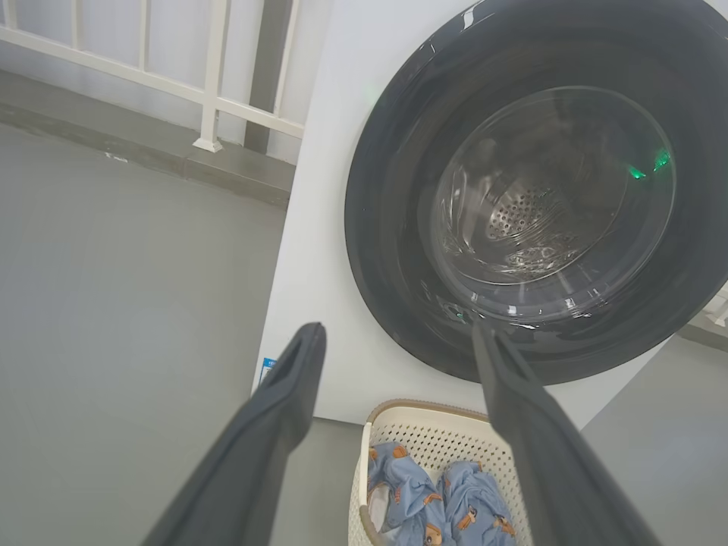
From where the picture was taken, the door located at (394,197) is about 393 mm away.
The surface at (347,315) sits 509 mm from the camera.
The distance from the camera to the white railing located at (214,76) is 1040 mm.
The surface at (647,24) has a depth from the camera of 289 mm.
